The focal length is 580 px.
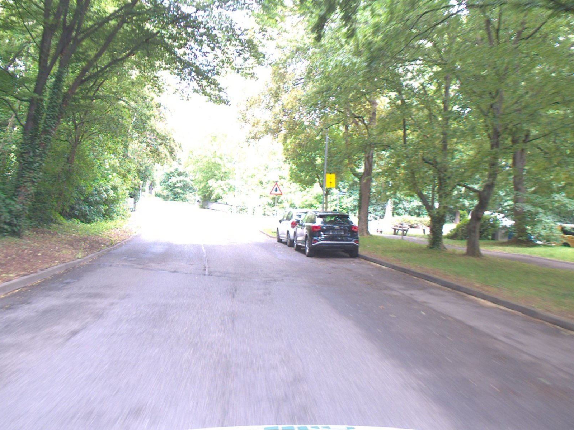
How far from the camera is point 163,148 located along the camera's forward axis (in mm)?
41828

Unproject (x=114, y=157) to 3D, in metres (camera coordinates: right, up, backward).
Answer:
(-10.02, 3.22, -33.59)

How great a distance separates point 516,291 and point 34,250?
11750 millimetres

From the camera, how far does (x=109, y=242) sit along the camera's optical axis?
2380 centimetres

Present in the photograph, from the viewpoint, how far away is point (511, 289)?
36.6 feet

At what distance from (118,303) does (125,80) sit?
14950mm

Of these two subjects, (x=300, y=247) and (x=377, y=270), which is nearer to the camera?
(x=377, y=270)

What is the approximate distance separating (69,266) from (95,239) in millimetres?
9420

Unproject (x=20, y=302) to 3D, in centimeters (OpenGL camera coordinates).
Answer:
(-435, -136, -943)

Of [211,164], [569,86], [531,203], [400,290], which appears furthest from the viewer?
[211,164]

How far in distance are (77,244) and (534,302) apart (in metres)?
15.2

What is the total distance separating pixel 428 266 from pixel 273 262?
15.1 ft

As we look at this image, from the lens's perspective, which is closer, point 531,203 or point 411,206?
point 531,203

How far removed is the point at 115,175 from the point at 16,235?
52.4 feet

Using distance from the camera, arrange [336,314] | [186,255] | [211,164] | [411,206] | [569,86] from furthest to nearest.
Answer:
[211,164] > [411,206] > [186,255] > [569,86] > [336,314]

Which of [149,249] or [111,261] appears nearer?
[111,261]

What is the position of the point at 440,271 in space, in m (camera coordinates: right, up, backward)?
(3.84, -1.35, -14.59)

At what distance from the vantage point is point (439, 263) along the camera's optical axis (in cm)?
1653

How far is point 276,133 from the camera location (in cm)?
3043

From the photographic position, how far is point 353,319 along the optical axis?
27.7 ft

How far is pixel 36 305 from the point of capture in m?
9.19

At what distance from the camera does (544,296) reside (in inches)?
400

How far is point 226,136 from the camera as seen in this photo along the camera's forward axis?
7440 centimetres
